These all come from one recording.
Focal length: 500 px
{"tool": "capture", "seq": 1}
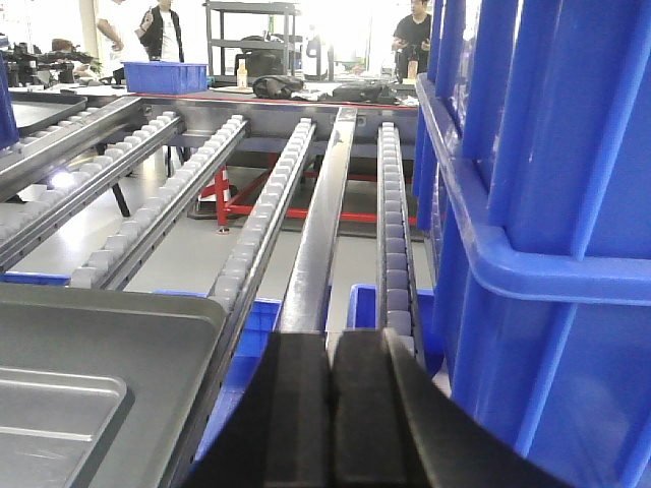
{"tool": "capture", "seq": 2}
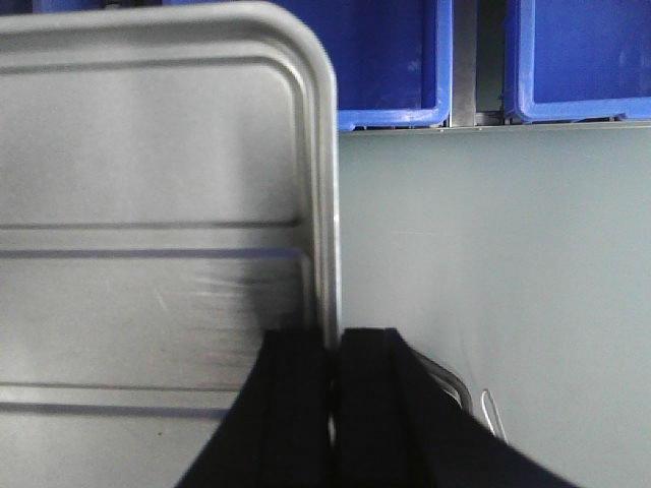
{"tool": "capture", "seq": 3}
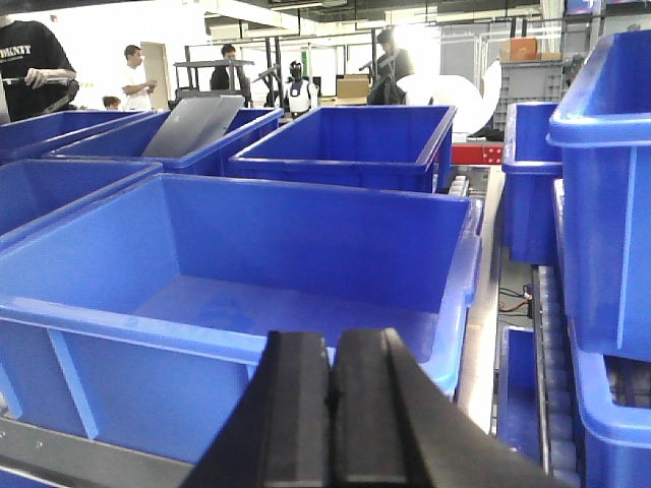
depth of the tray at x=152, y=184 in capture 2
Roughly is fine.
about 5 in
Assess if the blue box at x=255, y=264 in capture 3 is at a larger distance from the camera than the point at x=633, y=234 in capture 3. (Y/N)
Y
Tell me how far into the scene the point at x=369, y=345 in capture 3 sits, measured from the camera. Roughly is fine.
about 4 in
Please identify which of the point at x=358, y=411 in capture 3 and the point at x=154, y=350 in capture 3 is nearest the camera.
the point at x=358, y=411 in capture 3
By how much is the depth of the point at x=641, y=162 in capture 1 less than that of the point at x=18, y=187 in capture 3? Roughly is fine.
28 in
